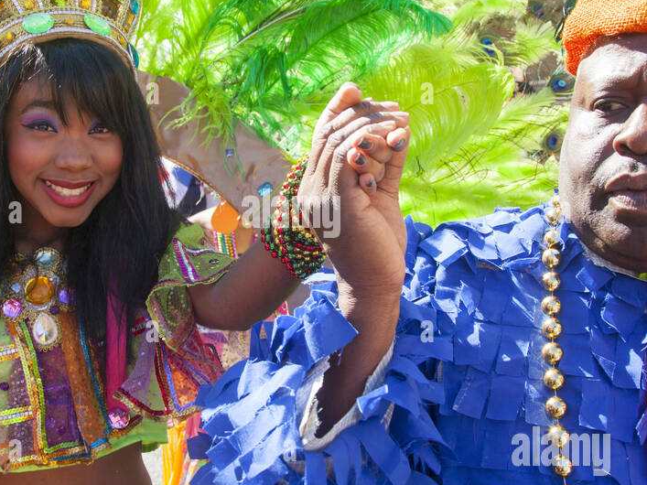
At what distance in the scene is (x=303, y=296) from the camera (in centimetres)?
220

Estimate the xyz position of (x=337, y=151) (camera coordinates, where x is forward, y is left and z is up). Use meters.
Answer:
(1.28, -0.02, 0.13)

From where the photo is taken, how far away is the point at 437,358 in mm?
1473

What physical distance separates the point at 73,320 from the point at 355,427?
2.73 feet

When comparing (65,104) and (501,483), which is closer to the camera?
(501,483)

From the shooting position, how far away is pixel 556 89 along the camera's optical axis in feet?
7.96

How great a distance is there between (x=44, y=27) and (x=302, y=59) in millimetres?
663

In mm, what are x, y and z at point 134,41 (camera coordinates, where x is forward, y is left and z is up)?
(2193, 479, 510)

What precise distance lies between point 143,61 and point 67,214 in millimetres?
673

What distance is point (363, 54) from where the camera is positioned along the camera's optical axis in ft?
7.23

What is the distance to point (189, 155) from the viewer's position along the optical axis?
88.7 inches

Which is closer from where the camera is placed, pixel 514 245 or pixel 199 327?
pixel 514 245

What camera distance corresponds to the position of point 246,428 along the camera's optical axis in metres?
1.37

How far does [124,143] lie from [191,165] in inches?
14.4

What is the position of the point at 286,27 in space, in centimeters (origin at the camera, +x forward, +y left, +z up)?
(221, 9, 54)

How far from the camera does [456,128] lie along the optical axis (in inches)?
88.7

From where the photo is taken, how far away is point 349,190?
4.15 feet

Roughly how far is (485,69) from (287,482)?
1.33 meters

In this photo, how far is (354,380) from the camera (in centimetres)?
137

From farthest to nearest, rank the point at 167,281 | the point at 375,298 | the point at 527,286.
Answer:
the point at 167,281 → the point at 527,286 → the point at 375,298

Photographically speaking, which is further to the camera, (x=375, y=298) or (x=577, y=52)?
(x=577, y=52)

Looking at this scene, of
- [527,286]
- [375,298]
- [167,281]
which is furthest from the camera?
[167,281]

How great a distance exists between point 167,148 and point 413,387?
113 centimetres
